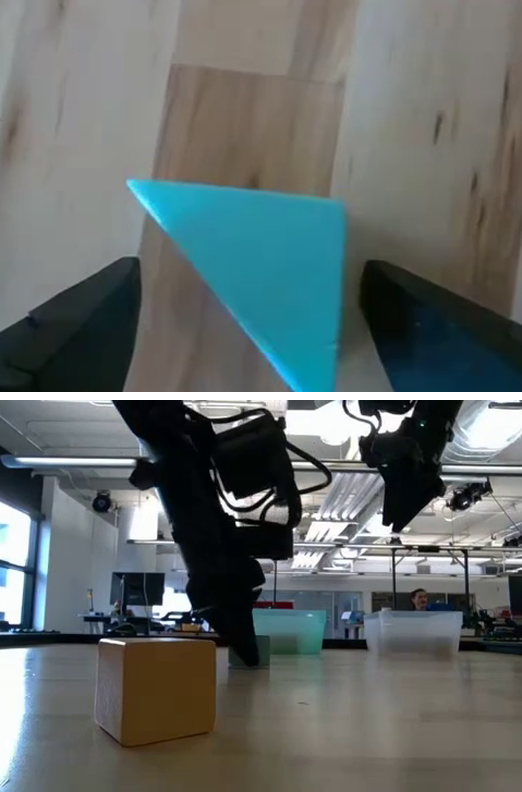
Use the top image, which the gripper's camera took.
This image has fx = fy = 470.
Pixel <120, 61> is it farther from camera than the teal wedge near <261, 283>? yes
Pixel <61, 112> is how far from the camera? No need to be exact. 12 centimeters
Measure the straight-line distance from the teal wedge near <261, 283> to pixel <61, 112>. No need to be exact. 7 centimeters
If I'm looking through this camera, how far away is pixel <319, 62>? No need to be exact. 11 centimeters
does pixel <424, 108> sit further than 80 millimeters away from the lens yes
